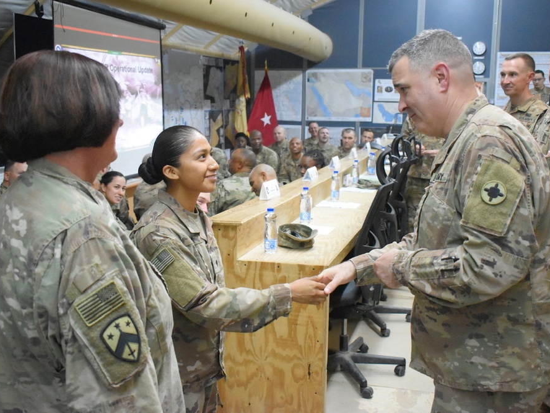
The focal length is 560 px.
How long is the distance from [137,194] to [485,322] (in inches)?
140

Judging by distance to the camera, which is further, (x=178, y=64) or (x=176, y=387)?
(x=178, y=64)

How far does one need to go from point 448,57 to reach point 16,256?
1.22 m

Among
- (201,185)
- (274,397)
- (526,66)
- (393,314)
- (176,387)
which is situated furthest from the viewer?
(393,314)

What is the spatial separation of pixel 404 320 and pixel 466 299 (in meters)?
2.93

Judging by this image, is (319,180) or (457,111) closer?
(457,111)

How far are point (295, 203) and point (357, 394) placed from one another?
123 centimetres

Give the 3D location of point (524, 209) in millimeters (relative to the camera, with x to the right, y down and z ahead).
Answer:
(618, 7, 1396)

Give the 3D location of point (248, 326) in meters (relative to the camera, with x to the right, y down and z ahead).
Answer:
(-0.08, 0.36, 1.69)

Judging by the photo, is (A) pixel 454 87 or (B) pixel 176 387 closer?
(B) pixel 176 387

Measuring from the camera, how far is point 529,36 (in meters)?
9.58

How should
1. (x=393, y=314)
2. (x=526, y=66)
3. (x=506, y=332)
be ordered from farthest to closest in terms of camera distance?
(x=393, y=314), (x=526, y=66), (x=506, y=332)

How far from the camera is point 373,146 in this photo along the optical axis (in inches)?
259

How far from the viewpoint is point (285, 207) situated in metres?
3.42

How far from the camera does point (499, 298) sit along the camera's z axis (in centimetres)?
150

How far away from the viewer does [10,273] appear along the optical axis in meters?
0.92

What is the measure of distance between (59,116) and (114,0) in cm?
369

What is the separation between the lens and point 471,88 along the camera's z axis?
161 centimetres

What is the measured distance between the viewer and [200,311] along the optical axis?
1.63m

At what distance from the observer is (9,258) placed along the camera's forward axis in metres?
0.92

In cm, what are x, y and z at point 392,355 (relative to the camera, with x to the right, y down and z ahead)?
(76, 96, 363)

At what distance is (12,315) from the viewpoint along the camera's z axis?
3.06 feet

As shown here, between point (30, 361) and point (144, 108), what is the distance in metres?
5.83
